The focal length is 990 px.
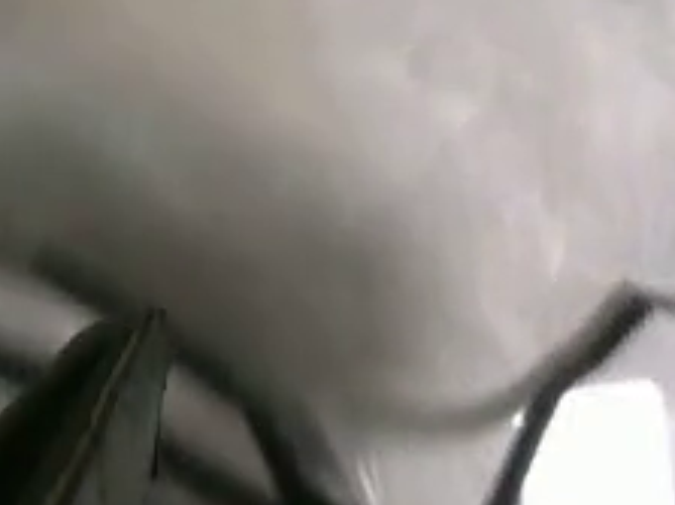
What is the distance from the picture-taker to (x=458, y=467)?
2.506ft

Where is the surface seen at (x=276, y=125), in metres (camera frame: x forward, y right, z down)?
(0.757, -0.041, -0.092)

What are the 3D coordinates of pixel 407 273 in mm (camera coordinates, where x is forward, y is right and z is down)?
(758, 55, 17)

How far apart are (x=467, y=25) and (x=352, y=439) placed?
32.6cm

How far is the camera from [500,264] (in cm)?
75.1

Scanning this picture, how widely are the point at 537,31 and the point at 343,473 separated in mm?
367

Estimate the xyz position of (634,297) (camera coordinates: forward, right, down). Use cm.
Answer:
(74.3, 22.9, 3.5)

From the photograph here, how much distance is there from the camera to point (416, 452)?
76.6 centimetres

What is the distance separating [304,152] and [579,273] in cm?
22.7

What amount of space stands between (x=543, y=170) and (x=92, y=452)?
0.670 m

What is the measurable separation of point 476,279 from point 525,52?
0.172 metres

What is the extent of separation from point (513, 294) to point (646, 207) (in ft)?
0.400

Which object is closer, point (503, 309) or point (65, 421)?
point (65, 421)

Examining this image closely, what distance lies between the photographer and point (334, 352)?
0.767 m

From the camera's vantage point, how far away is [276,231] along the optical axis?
764 mm

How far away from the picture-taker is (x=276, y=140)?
2.486 ft

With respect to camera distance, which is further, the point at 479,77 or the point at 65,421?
the point at 479,77

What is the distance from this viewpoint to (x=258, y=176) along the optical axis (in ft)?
2.496

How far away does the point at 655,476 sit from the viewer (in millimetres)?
749

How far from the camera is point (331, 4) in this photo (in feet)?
2.453

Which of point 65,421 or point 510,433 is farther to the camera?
point 510,433
